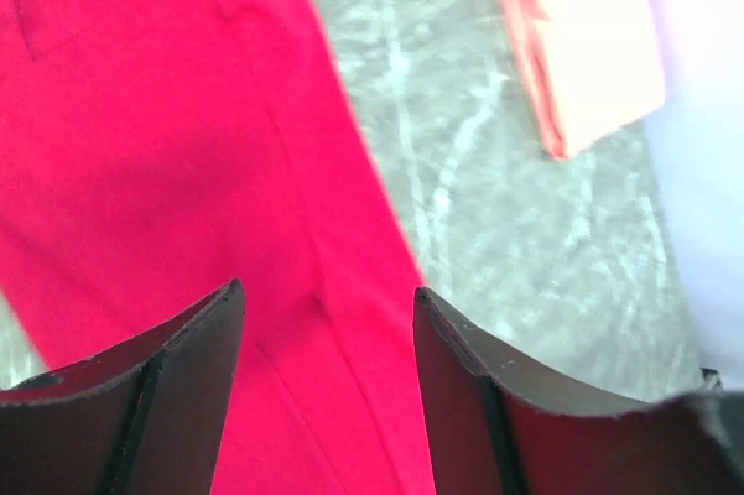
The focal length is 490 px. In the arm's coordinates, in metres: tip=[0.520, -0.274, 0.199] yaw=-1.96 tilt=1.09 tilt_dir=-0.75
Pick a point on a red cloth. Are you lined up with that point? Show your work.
Red cloth: pixel (156, 142)
Going straight down, the gripper lands at: (185, 289)
Offset right in the image: about -0.022 m
Offset up in the image: about 0.084 m
Image right, in the arm's axes = (cos(yaw), sin(yaw)) = (cos(-1.96), sin(-1.96)) = (-0.379, -0.925)
Image up, in the arm's axes = (-sin(yaw), cos(yaw)) = (0.925, -0.379)
Move = offset right * image right + offset up * image up = -0.022 * (-0.379, -0.925) + 0.084 * (0.925, -0.379) = (0.086, -0.011) m
Goal = tip + move = (0.520, -0.274) + (0.086, -0.011) = (0.606, -0.285) m
Distance to move = sqrt(0.086^2 + (-0.011)^2) = 0.087 m
Lined up (within 0.02 m)? 0.087 >= 0.02, so no
